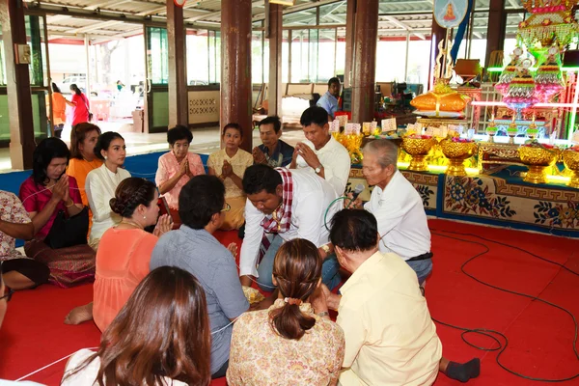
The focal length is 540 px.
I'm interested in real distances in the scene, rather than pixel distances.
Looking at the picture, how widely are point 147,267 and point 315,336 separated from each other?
1.06 meters

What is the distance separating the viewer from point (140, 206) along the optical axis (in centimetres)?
244

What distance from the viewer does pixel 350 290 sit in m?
1.74

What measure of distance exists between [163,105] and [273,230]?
409 inches

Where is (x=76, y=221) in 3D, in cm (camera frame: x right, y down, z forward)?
(-137, 18, 348)

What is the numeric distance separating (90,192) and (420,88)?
15.8 metres

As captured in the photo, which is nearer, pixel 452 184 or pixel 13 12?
pixel 452 184

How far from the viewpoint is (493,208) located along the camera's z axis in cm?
488

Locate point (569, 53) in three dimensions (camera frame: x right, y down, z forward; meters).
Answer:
(2.86, -1.42, 5.52)

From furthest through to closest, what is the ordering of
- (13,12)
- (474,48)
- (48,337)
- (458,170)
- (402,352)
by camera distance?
1. (474,48)
2. (13,12)
3. (458,170)
4. (48,337)
5. (402,352)

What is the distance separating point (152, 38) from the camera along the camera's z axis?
1199 cm

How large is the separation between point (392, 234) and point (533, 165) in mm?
2505

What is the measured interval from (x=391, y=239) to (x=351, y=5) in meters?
8.04

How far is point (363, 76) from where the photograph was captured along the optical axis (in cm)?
711

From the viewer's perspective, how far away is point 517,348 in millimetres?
2727

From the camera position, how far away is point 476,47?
16469 millimetres

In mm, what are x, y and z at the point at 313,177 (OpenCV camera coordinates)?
(124, -83, 2836)

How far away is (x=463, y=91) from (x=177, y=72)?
17.6 ft

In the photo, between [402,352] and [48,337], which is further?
[48,337]

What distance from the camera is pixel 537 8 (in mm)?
5648

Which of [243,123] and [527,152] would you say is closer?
[527,152]

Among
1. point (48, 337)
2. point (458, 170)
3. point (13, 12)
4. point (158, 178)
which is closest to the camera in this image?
point (48, 337)

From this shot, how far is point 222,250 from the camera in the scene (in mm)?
2051
